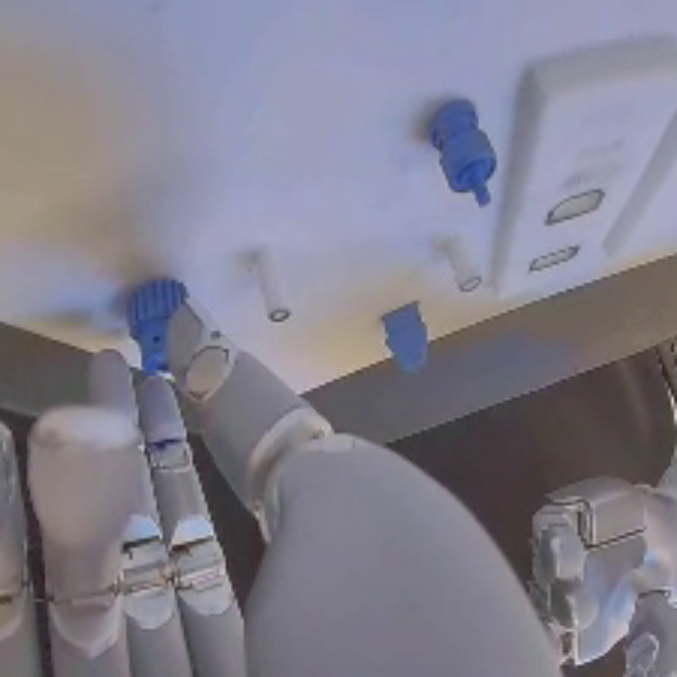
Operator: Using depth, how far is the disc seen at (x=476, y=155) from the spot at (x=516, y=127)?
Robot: disc not visible
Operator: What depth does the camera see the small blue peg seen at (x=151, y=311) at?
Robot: 11.8 cm
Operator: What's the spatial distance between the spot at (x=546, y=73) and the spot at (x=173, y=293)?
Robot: 11.8 cm
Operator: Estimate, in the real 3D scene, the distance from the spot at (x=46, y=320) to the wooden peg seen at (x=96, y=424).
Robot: not found
